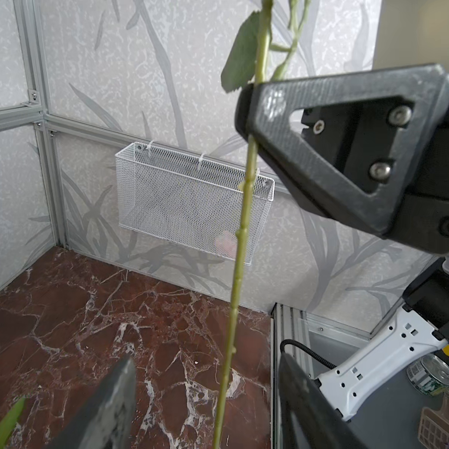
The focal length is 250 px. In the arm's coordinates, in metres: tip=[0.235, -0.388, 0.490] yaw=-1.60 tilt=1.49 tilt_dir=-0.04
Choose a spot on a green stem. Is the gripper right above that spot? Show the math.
Green stem: at (266, 41)
Going straight down, the gripper lands: below the picture
Gap right in the picture ≈ 0.006 m
Gap up in the picture ≈ 0.055 m
Picture right, in the arm's axes = (cos(yaw), sin(yaw)) = (cos(-1.60), sin(-1.60)) = (-0.029, -1.000)
Picture up, in the arm's axes = (-sin(yaw), cos(yaw)) = (1.000, -0.029)
Move = gap right * picture right + gap up * picture up = 0.006 * (-0.029, -1.000) + 0.055 * (1.000, -0.029) = (0.055, -0.008) m
Goal = tip + move = (0.235, -0.388) + (0.055, -0.008) = (0.290, -0.396) m
Length of the move = sqrt(0.055^2 + (-0.008)^2) = 0.056 m
Lined up (within 0.02 m)? 0.056 >= 0.02, so no
